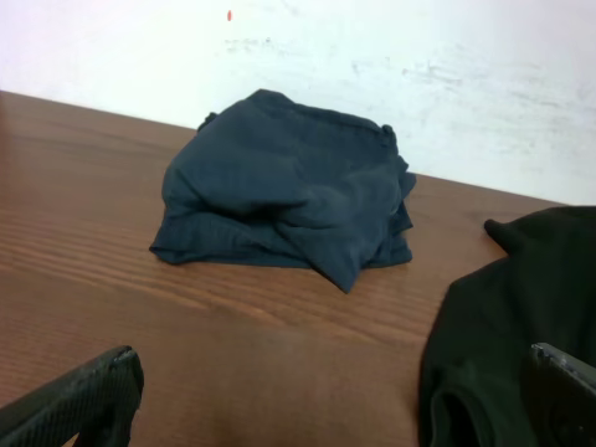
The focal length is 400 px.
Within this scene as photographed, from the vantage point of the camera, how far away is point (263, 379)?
275mm

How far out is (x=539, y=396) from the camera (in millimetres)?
84

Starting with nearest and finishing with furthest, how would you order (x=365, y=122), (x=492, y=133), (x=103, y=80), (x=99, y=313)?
(x=99, y=313) < (x=365, y=122) < (x=492, y=133) < (x=103, y=80)

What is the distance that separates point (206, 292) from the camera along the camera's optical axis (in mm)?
338

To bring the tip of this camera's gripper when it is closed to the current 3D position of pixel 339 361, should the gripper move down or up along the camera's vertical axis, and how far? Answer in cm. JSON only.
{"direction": "down", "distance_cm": 6.8}

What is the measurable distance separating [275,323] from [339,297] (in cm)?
6.5

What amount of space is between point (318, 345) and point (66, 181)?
0.33 metres

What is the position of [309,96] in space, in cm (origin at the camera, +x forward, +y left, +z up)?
(56.9, -1.8, 17.9)

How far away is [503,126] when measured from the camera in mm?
541

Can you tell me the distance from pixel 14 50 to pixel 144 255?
0.45 m

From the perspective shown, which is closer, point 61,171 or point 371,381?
point 371,381

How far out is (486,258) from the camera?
43.0cm

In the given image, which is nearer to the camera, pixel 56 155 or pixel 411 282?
pixel 411 282

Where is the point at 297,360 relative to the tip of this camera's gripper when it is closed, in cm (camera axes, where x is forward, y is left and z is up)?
(19.7, 0.7, -6.5)

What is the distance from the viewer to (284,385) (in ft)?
0.90

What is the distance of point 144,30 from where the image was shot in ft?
1.84

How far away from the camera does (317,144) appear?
45.6 centimetres

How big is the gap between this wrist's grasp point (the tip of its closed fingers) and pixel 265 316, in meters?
0.23

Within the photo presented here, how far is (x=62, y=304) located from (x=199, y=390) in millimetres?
128

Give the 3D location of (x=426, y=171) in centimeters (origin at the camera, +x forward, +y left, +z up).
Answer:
(59.7, -19.5, 7.8)

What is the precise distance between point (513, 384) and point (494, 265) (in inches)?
6.24

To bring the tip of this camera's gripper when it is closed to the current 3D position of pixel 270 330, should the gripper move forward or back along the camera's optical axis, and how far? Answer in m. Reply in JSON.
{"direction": "forward", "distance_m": 0.216}

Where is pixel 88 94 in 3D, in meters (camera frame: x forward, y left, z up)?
(0.623, 0.308, 0.191)

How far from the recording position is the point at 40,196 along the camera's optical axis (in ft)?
1.39

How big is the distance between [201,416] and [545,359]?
21.9 centimetres

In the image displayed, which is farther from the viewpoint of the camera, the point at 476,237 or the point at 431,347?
the point at 476,237

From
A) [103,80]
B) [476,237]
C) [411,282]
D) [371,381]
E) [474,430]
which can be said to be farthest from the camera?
[103,80]
